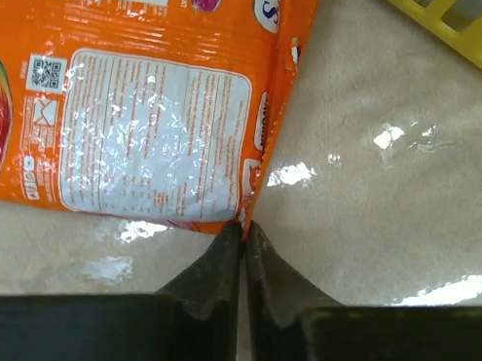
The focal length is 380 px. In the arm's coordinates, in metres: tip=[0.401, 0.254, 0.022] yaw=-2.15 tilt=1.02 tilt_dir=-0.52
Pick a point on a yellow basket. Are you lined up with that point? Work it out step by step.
Yellow basket: pixel (433, 6)
Going straight down, the gripper lands at: (243, 233)
Offset right in the picture ≈ 0.067 m
Offset up in the picture ≈ 0.076 m
Picture right, in the arm's axes = (cos(yaw), sin(yaw)) = (cos(-2.15), sin(-2.15)) = (-0.547, -0.837)
Picture up, in the arm's axes = (-sin(yaw), cos(yaw)) = (0.837, -0.547)
Move = offset right × picture right + offset up × picture up = 0.067 × (-0.547, -0.837) + 0.076 × (0.837, -0.547) = (0.027, -0.098) m
Target = tip + move = (0.401, 0.254) + (0.027, -0.098) = (0.428, 0.156) m
Distance to move = √(0.027² + (-0.098)²) = 0.102 m
Lined up (within 0.02 m)? 0.102 ≥ 0.02, so no
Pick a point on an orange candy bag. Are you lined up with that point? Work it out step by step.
Orange candy bag: pixel (123, 93)
Going straight down, the gripper lands at: (243, 233)
Offset right in the picture ≈ -0.037 m
Offset up in the picture ≈ 0.045 m
Picture right, in the arm's axes = (cos(yaw), sin(yaw)) = (cos(-2.15), sin(-2.15)) = (-0.547, -0.837)
Picture up, in the arm's axes = (-sin(yaw), cos(yaw)) = (0.837, -0.547)
Move = offset right × picture right + offset up × picture up = -0.037 × (-0.547, -0.837) + 0.045 × (0.837, -0.547) = (0.058, 0.006) m
Target = tip + move = (0.401, 0.254) + (0.058, 0.006) = (0.459, 0.260) m
Distance to move = √(0.058² + 0.006²) = 0.058 m
Lined up (within 0.02 m)? 0.058 ≥ 0.02, so no
